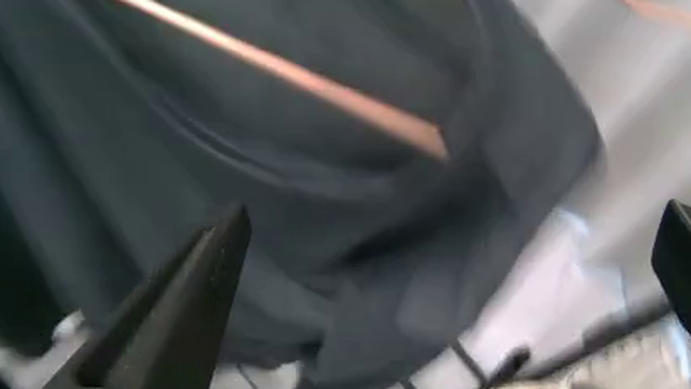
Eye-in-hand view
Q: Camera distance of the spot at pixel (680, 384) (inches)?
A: 28.5 inches
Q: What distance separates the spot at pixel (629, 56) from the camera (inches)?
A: 42.1 inches
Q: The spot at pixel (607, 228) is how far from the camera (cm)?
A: 124.8 centimetres
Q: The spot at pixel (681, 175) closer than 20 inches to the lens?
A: No
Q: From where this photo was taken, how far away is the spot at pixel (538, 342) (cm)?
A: 117.5 centimetres
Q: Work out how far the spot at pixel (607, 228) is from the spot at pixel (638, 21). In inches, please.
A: 18.9 inches
